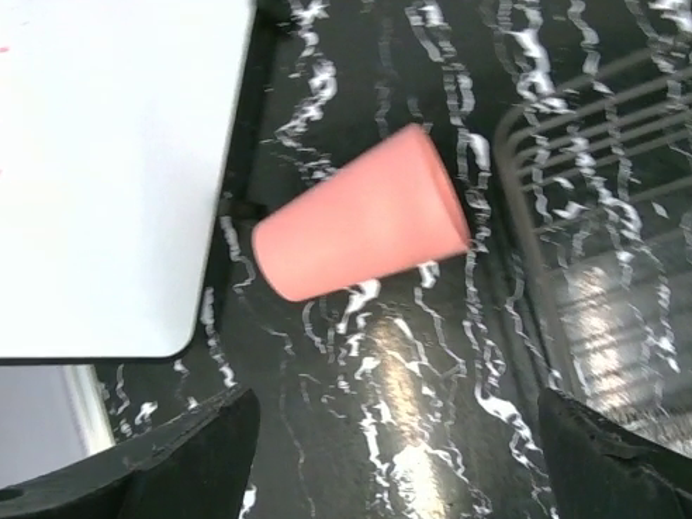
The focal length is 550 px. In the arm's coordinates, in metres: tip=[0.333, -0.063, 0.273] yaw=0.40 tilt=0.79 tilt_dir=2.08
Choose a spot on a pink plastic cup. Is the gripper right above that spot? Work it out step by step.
Pink plastic cup: at (387, 215)
Where the gripper would land: (443, 321)
Error right in the image ≈ -0.030 m
Error up in the image ≈ 0.069 m
Image right, in the arm's axes = (cos(yaw), sin(yaw)) = (cos(0.40), sin(0.40)) = (0.921, 0.389)
Image up, in the arm's axes = (-sin(yaw), cos(yaw)) = (-0.389, 0.921)
Move = error right × image right + error up × image up = -0.030 × (0.921, 0.389) + 0.069 × (-0.389, 0.921) = (-0.054, 0.052) m
Target = tip + move = (0.333, -0.063) + (-0.054, 0.052) = (0.279, -0.011) m
Length of the move = √((-0.054)² + 0.052²) = 0.075 m
Lined up (within 0.02 m)? 0.075 ≥ 0.02, so no
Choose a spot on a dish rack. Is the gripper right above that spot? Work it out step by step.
Dish rack: at (678, 180)
Where the gripper would land: (443, 321)
Error right in the image ≈ 0.164 m
Error up in the image ≈ 0.102 m
Image right, in the arm's axes = (cos(yaw), sin(yaw)) = (cos(0.40), sin(0.40)) = (0.921, 0.389)
Image up, in the arm's axes = (-sin(yaw), cos(yaw)) = (-0.389, 0.921)
Move = error right × image right + error up × image up = 0.164 × (0.921, 0.389) + 0.102 × (-0.389, 0.921) = (0.111, 0.158) m
Target = tip + move = (0.333, -0.063) + (0.111, 0.158) = (0.444, 0.095) m
Length of the move = √(0.111² + 0.158²) = 0.193 m
Lined up (within 0.02 m)? 0.193 ≥ 0.02, so no
